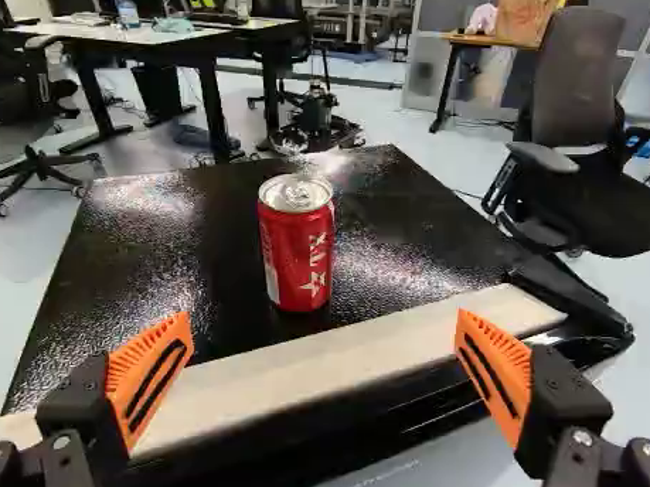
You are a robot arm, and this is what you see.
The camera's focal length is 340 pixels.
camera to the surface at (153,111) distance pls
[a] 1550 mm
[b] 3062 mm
b
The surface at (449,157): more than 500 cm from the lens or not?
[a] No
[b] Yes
a
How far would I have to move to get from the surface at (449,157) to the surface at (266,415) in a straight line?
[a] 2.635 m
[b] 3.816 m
a
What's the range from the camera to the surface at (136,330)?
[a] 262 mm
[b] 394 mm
a
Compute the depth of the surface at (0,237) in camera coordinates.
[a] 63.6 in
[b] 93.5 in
a
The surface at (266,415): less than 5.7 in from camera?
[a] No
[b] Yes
a
